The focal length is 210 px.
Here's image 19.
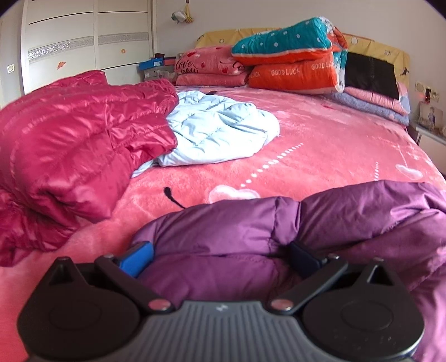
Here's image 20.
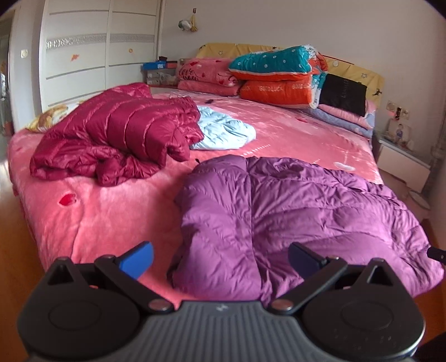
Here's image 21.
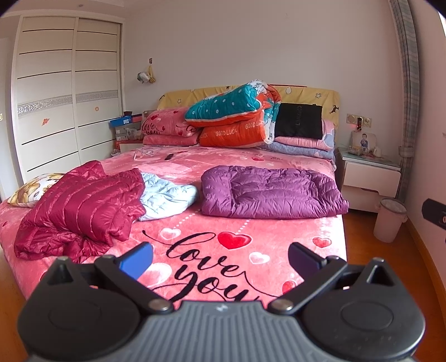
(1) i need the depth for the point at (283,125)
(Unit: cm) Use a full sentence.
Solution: In camera coordinates, the point at (283,125) has a depth of 139.2 cm.
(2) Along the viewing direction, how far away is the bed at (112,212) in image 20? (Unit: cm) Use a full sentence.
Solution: The z-distance from the camera to the bed at (112,212) in image 20 is 31.6 cm.
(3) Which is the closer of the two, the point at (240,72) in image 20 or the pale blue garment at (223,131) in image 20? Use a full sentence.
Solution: Of the point at (240,72) in image 20 and the pale blue garment at (223,131) in image 20, the lower depth value goes to the pale blue garment at (223,131) in image 20.
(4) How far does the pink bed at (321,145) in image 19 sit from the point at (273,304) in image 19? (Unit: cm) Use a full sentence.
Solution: The pink bed at (321,145) in image 19 lies at a distance from the point at (273,304) in image 19 of about 41.8 cm.
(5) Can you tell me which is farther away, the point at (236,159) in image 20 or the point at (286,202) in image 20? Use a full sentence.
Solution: Of the two, the point at (236,159) in image 20 and the point at (286,202) in image 20, the farther is the point at (236,159) in image 20.
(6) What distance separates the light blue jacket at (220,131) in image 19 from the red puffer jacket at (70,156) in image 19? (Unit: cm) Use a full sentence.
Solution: The estimated distance from the red puffer jacket at (70,156) in image 19 to the light blue jacket at (220,131) in image 19 is 20.4 cm.
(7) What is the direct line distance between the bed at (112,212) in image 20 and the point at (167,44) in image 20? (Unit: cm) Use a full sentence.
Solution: A straight line from the bed at (112,212) in image 20 to the point at (167,44) in image 20 would be 273.3 cm long.
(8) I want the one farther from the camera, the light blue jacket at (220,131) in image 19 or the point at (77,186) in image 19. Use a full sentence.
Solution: Of the light blue jacket at (220,131) in image 19 and the point at (77,186) in image 19, the more distant from the viewpoint is the light blue jacket at (220,131) in image 19.
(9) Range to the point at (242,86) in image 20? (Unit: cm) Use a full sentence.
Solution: Judging by eye, the point at (242,86) in image 20 is 144.4 cm from the camera.
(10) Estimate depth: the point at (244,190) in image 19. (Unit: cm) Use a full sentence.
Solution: The distance between the lens and the point at (244,190) in image 19 is 25.1 cm.
